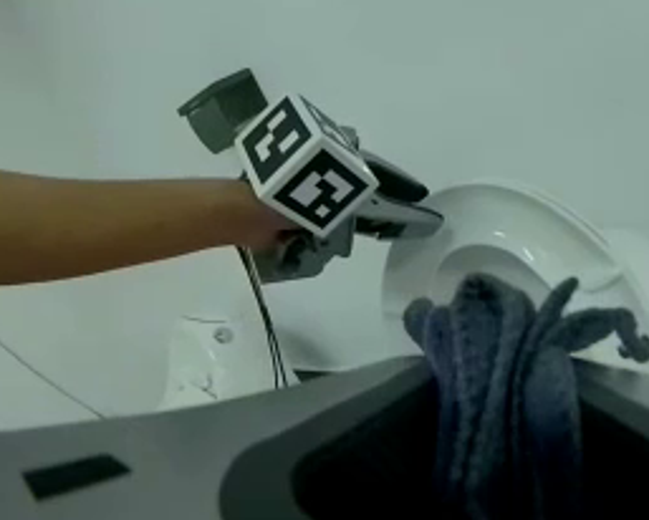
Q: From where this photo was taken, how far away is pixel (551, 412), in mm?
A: 79 millimeters
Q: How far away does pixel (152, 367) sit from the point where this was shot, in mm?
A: 1730 millimeters
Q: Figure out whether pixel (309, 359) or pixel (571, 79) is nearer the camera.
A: Pixel (571, 79)
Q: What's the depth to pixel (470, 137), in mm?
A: 626 millimeters
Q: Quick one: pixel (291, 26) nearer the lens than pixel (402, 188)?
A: No
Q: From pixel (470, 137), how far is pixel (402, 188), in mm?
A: 325 millimeters
